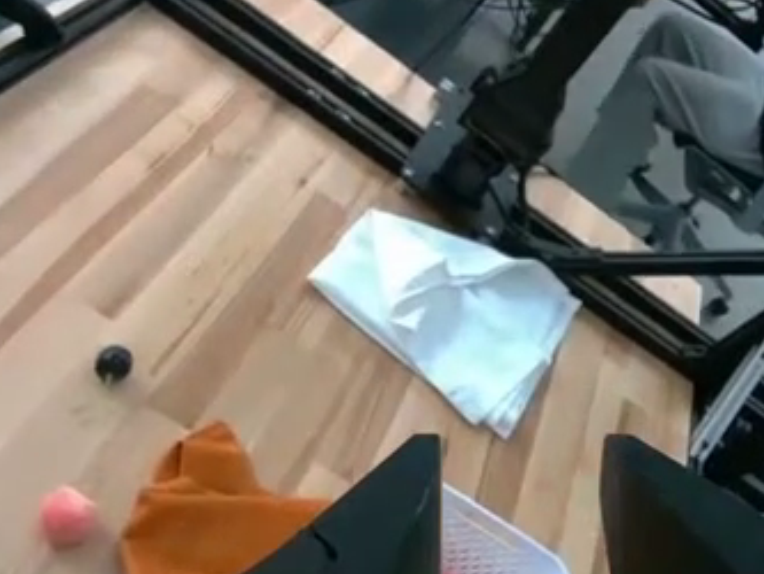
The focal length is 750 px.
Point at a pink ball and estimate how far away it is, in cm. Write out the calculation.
Location: (65, 513)
Edges: (63, 487), (73, 546)
Size in the image = sqrt((73 - 63)^2 + (546 - 487)^2) = 60 px
Actual size: about 3.6 cm
Depth = focal length * actual size / size in the image = 750 * 3.6 / 60 = 45.0 cm
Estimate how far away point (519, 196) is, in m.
0.78
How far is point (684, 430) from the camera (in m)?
0.84
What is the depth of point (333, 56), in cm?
83.9
